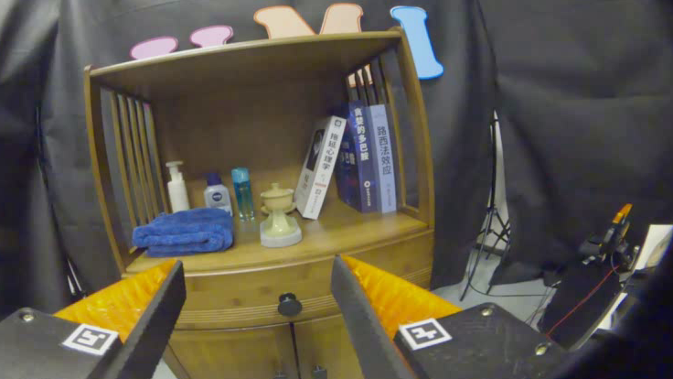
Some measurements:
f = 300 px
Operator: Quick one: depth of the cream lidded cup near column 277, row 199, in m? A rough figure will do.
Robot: Somewhere near 0.69 m.
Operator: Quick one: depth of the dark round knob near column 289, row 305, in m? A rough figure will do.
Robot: Somewhere near 0.45 m.
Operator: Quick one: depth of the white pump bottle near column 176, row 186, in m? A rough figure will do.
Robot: Somewhere near 0.64 m.
